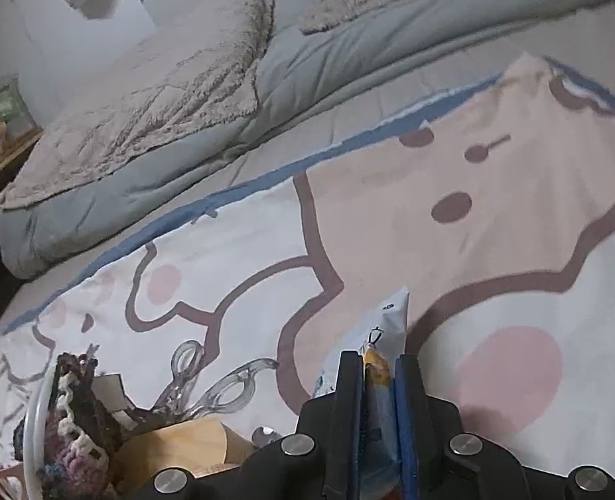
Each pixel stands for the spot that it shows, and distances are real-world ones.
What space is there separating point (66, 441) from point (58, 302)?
378 mm

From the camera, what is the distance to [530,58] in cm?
24.1

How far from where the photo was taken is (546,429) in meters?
0.101

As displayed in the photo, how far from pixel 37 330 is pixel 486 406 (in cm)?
54.7

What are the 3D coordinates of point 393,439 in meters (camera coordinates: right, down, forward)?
(0.019, 0.046, 0.090)

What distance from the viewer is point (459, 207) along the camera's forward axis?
0.219 metres

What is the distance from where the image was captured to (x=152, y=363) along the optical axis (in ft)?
0.876

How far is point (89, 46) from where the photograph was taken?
97.2 centimetres

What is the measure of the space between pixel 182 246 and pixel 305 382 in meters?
0.206

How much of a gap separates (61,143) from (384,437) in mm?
905

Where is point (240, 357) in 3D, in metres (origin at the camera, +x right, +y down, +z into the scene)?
(-0.039, 0.060, 0.224)

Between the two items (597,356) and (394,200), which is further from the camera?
(394,200)

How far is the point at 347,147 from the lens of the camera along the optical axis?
332 millimetres

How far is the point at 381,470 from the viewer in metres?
0.087

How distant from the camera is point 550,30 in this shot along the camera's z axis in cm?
40.0

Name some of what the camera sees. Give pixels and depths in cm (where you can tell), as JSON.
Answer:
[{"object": "blue-and-white tube", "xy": [384, 336]}, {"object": "wooden block", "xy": [190, 443], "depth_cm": 16.4}]

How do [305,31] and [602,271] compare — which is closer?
[602,271]

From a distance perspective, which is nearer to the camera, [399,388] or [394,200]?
[399,388]
